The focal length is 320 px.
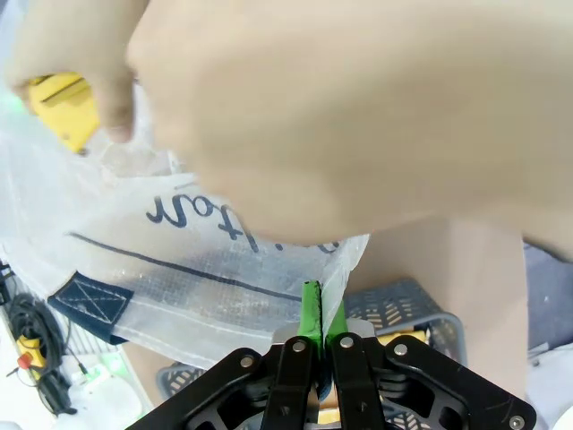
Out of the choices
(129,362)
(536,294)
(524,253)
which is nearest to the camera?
(524,253)

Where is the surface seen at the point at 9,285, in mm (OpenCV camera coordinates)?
(-791, 181, 667)

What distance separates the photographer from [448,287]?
1.182 ft

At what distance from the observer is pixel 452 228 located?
1.149 feet

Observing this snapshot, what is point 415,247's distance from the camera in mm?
360

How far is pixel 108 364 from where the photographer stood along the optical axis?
64.2cm

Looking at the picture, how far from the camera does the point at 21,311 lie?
0.641 meters

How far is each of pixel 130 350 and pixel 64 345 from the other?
406 millimetres

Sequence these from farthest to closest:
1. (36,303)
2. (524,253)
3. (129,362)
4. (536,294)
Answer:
(536,294) → (36,303) → (129,362) → (524,253)

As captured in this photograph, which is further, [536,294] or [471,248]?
[536,294]

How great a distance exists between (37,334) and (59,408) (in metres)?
0.246

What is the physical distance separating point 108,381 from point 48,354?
0.709ft

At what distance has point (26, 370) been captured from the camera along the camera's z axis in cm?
66.2

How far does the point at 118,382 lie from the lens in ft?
2.056

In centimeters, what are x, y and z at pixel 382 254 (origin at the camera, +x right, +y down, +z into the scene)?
(11.1, 3.8, 36.7)

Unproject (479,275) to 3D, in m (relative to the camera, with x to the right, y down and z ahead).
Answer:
(0.239, 0.067, 0.352)

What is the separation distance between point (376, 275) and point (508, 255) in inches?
6.95

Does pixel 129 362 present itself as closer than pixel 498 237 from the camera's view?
No

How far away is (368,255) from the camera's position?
37.0cm

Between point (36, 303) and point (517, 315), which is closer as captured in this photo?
point (517, 315)

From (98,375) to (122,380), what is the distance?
0.059 meters

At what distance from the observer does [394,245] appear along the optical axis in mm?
363

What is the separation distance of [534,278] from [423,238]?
128.2cm
